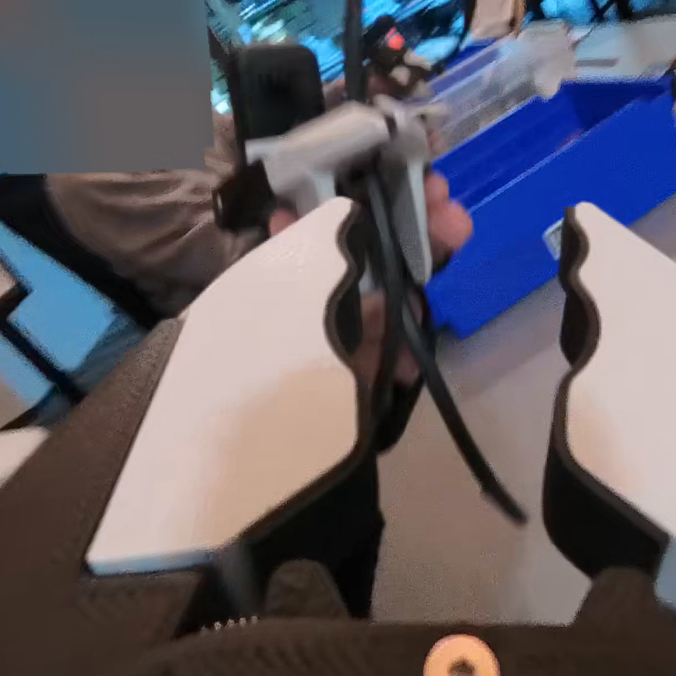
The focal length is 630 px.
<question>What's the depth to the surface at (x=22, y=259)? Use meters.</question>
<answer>4.867</answer>
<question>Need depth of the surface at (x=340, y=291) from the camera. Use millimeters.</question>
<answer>102</answer>
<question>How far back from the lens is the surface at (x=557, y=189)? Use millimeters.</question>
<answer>490</answer>
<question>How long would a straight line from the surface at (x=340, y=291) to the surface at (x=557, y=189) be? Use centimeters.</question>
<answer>44.7</answer>
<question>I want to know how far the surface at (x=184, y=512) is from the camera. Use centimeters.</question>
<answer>7.5</answer>
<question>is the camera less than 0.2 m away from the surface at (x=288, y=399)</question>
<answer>Yes.</answer>
